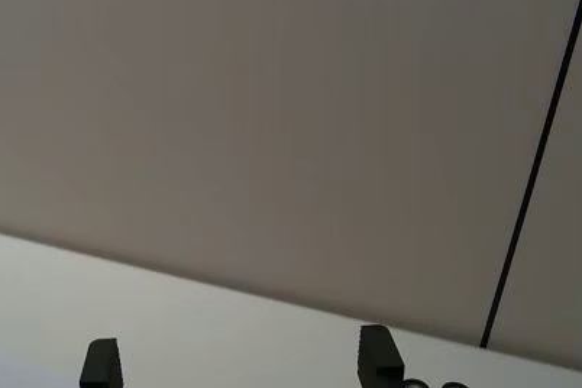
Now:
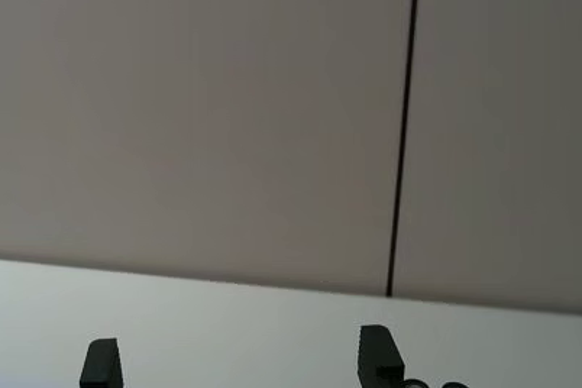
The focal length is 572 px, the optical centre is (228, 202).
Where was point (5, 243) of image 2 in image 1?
[72, 232]
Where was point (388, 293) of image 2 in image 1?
[483, 344]
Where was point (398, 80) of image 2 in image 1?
[535, 111]
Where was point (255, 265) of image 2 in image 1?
[338, 291]
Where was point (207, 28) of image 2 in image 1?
[328, 31]
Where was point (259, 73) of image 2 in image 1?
[377, 86]
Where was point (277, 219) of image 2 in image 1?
[370, 245]
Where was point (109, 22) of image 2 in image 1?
[221, 13]
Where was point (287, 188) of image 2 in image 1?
[387, 214]
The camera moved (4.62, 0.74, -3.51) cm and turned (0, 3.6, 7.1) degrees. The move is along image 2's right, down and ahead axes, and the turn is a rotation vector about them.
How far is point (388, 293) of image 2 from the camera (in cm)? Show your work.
In image 1: (483, 344)
Lens distortion: small
Without the rotation = (483, 344) rotated by (0, -3.6, -7.1) degrees = (456, 311)
Shift in x = 456 - 388 = 68 px
Pixels from centre = 456 - 228 = 228 px
Depth = (focal length * move right - pixels from centre * move ahead) / shift = (572 * 4.62 - 228 * (-3.51)) / 68 = (2642.64 - (-800.28)) / 68 = 3442.92 / 68 = 50.6 cm
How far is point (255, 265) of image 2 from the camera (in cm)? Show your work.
In image 1: (338, 291)
Lens distortion: small
Without the rotation = (338, 291) rotated by (0, -3.6, -7.1) degrees = (311, 278)
Shift in x = 311 - 255 = 56 px
Pixels from centre = 311 - 228 = 83 px
Depth = (focal length * move right - pixels from centre * move ahead) / shift = (572 * 4.62 - 83 * (-3.51)) / 56 = (2642.64 - (-291.33)) / 56 = 2933.97 / 56 = 52.4 cm
